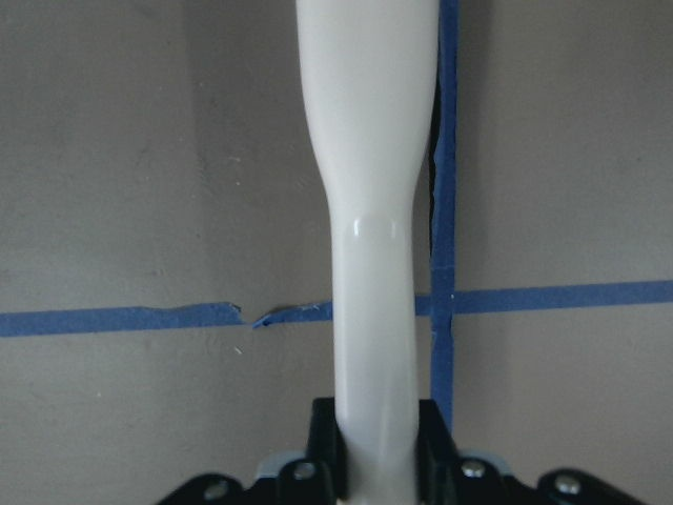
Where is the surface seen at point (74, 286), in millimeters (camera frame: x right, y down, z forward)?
(-107, 15, 193)

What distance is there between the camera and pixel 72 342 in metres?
0.20

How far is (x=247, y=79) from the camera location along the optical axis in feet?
0.59

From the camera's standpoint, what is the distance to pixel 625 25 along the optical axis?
18.1cm

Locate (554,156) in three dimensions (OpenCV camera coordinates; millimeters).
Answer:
(83, -37, 191)

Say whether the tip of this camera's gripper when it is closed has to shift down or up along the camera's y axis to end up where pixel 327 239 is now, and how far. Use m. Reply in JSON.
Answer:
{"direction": "up", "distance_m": 0.064}

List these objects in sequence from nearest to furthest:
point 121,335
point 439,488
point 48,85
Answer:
point 439,488 → point 48,85 → point 121,335

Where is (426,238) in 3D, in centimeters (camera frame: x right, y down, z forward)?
(3.4, -0.4, 19.5)

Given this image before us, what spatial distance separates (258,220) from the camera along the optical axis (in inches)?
7.52

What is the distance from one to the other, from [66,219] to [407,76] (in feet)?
0.46

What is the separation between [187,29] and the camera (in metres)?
0.17

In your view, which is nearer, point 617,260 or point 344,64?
point 344,64

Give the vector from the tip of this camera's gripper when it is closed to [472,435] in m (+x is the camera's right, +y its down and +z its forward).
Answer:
(0.047, 0.023, 0.057)

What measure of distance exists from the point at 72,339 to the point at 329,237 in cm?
11.3

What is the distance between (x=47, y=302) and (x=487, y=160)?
183 mm

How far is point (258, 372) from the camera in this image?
0.20 metres

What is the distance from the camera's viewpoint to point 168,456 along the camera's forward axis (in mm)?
211

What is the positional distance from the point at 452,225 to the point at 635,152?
78mm

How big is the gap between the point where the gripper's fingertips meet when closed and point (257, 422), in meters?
0.07

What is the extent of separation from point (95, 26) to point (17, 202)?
0.07 m

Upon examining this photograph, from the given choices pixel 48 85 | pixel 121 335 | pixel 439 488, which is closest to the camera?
pixel 439 488

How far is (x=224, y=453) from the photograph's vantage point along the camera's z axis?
0.697ft

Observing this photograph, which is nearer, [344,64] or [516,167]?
[344,64]

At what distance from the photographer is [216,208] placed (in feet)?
0.62

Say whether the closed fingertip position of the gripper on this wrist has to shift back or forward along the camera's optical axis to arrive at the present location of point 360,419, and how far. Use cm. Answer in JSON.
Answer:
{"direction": "back", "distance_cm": 3.1}

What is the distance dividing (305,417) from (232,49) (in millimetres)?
151

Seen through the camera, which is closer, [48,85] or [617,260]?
[48,85]
